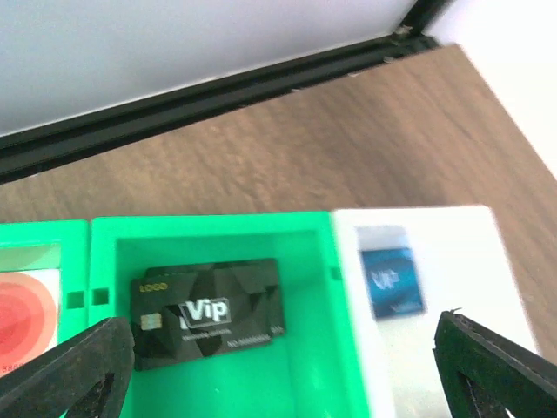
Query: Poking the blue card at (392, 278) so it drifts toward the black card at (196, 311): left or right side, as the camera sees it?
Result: Right
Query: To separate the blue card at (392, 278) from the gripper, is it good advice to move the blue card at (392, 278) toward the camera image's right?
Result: Yes
